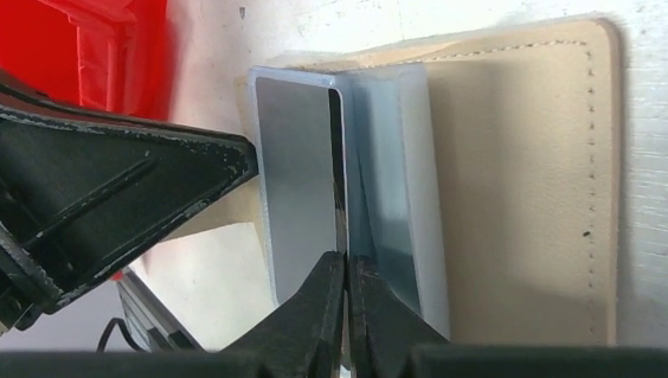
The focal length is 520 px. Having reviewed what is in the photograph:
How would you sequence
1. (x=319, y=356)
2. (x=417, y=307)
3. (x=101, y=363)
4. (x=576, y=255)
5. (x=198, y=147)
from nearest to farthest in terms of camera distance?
(x=101, y=363)
(x=319, y=356)
(x=576, y=255)
(x=417, y=307)
(x=198, y=147)

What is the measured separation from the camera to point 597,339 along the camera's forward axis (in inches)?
3.88

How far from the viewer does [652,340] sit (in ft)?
0.294

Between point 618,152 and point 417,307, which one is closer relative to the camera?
point 618,152

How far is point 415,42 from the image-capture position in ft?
0.404

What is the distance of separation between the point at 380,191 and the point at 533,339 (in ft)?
0.164

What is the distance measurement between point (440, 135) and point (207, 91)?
6.26 inches

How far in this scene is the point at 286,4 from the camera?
0.557 ft

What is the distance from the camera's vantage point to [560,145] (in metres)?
0.095

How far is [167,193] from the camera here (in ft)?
0.612

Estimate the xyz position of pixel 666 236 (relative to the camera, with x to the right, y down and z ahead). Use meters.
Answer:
(0.056, 0.008, 0.083)

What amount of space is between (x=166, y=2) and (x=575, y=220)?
0.786 feet

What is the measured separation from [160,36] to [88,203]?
0.134 meters

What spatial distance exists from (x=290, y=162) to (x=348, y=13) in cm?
5.3

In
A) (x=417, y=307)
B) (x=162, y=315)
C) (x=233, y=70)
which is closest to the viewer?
(x=417, y=307)

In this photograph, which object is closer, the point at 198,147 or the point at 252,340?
the point at 252,340

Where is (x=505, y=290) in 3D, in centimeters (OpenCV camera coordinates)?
(4.0, 2.4, 11.7)

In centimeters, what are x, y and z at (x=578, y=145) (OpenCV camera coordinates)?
(4.5, -0.8, 9.2)

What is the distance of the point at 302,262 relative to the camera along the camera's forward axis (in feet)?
0.600

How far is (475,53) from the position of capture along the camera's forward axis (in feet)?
0.353

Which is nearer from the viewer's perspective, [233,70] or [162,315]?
[233,70]

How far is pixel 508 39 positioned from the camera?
100 mm

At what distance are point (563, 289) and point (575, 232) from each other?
13 millimetres
